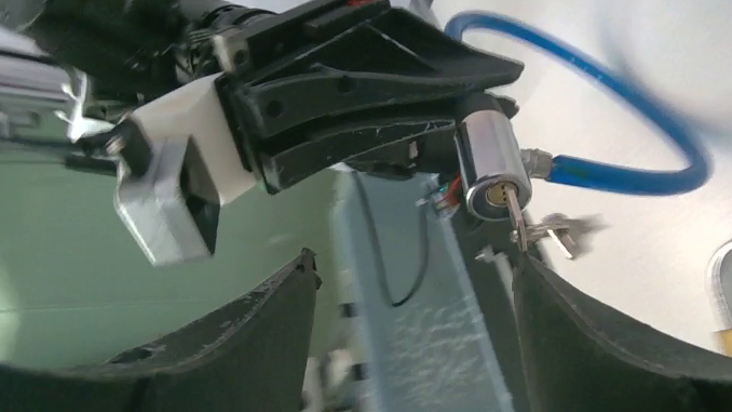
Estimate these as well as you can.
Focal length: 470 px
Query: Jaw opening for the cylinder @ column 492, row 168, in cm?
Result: 2.3
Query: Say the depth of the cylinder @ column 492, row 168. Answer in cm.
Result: 16.4
